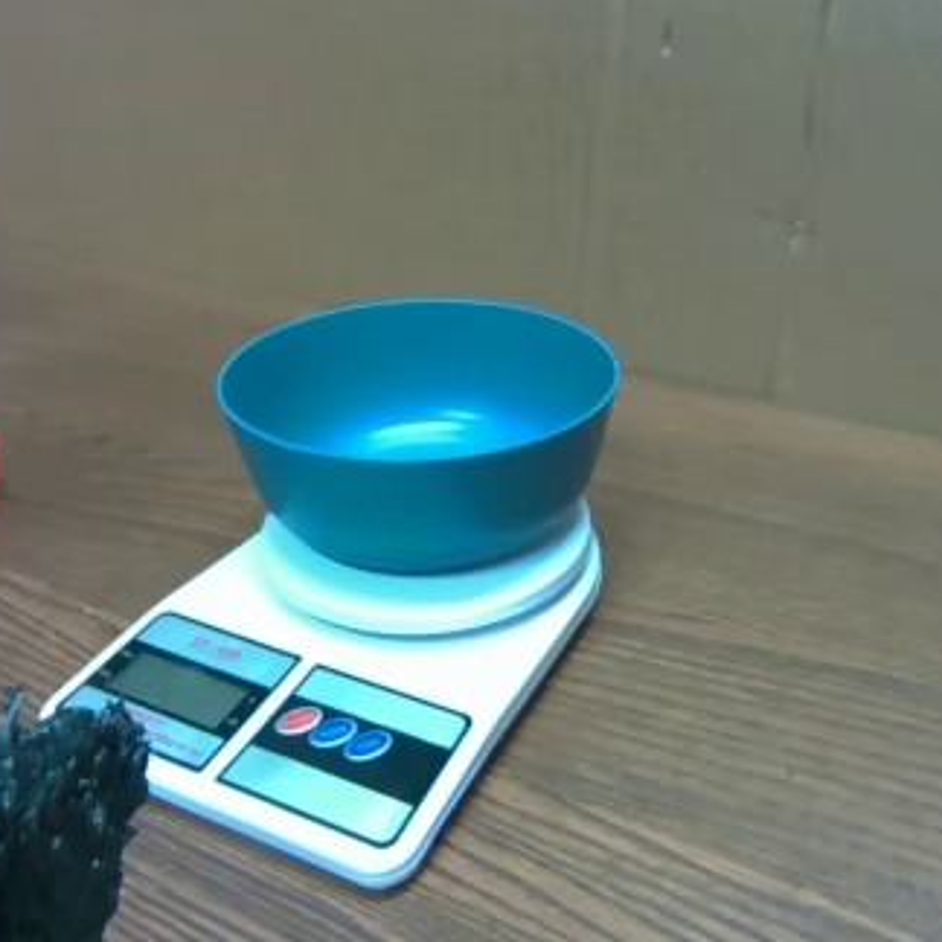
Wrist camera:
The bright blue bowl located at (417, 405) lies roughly 16 in from the fingertips.
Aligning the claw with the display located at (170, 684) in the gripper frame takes 6 in to the left and 6 in down.
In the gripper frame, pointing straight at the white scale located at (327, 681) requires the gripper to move down.
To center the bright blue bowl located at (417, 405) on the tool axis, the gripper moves 4 in to the left and 5 in down.
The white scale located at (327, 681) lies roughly 11 in from the fingertips.
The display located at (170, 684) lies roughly 12 in from the fingertips.
